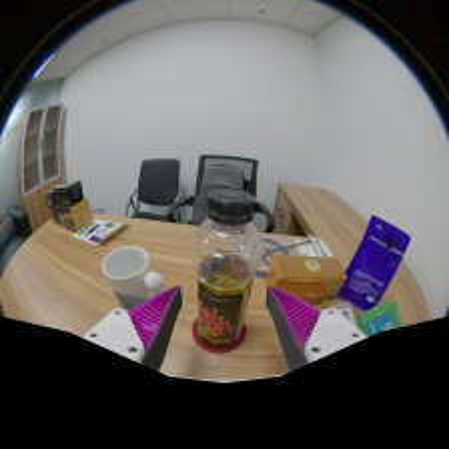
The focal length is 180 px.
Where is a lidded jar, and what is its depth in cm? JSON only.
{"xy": [225, 273], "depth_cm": 14.4}
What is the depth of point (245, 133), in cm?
140.1
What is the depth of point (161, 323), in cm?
8.9
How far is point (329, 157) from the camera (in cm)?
125.0
